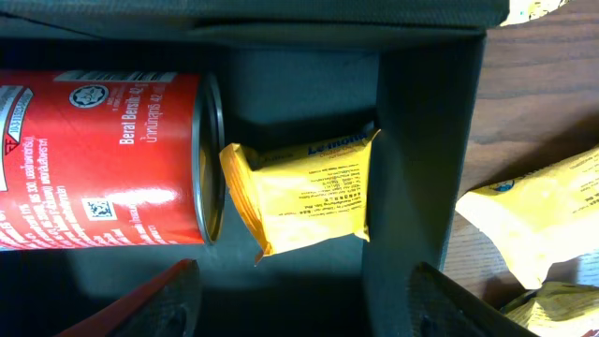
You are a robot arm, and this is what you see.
- Suppose the can at column 113, row 179 leans over sideways onto the yellow packet at column 298, row 186. Which side of the can at column 113, row 179 should be propped, left or right, camera's view?
= right
- If a vertical line through the gripper splits the frame and I delete the piece lacking the can at column 113, row 179, is it the left or right piece that gets deleted?
= right
- Someone ordered these by distance from the lens, farthest first: the yellow packet at column 298, row 186, then the can at column 113, row 179. Is that wrong or correct?
= correct
